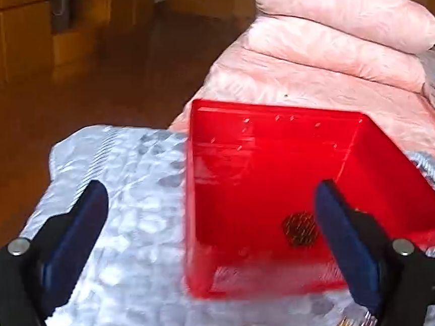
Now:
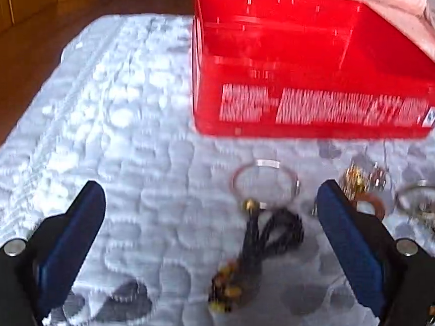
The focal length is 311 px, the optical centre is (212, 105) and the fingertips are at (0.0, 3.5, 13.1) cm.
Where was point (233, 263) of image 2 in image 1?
out of view
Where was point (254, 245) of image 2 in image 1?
out of view
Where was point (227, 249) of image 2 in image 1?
out of view
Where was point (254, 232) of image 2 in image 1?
out of view
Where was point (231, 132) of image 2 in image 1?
[223, 295]
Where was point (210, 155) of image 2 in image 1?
[202, 321]
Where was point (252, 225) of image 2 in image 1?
out of view
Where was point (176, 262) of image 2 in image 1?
out of view
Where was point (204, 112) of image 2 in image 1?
[196, 282]
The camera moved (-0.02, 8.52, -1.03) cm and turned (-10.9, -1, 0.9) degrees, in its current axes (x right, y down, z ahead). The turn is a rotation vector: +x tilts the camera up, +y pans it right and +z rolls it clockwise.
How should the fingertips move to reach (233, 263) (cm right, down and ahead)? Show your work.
In image 1: out of view, so can't triangulate
Estimated depth: about 14.8 cm
Right of the camera: about 1.1 cm
Down from the camera: about 8.3 cm
From the fingertips = (right, down, depth) - fingertips = (1.1, 8.3, 14.8) - (0.0, 3.5, 13.1) = (1.1, 4.8, 1.7) cm
Between the fingers? no
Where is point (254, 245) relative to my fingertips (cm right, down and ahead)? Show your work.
In image 1: out of view, so can't triangulate
Estimated depth: about 16.3 cm
Right of the camera: about 2.4 cm
Down from the camera: about 7.9 cm
From the fingertips = (right, down, depth) - fingertips = (2.4, 7.9, 16.3) - (0.0, 3.5, 13.1) = (2.4, 4.4, 3.2) cm
Between the fingers? no
